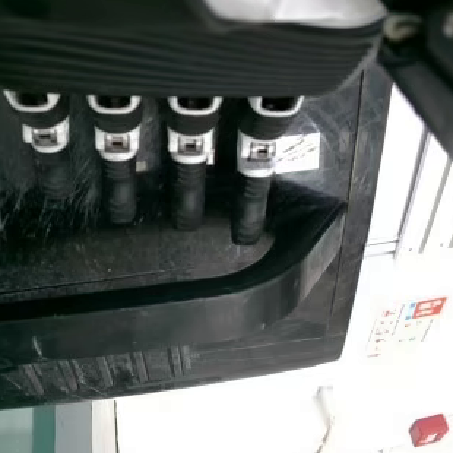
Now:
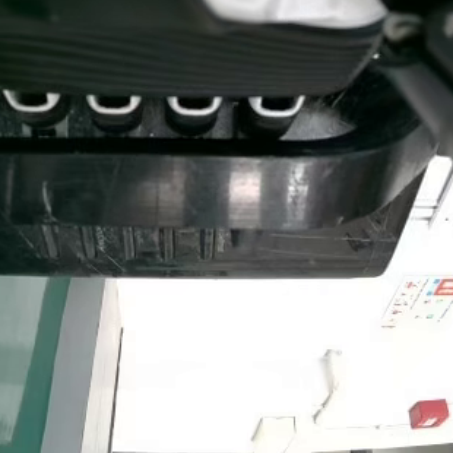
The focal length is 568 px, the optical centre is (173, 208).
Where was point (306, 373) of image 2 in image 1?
[302, 412]
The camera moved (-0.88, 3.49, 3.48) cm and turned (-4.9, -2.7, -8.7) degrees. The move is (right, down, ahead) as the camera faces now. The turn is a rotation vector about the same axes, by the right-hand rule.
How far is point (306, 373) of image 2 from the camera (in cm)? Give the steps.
Same point in image 1: (302, 412)
Lens distortion: too large to triangulate
Estimated depth ~ 115.8 cm
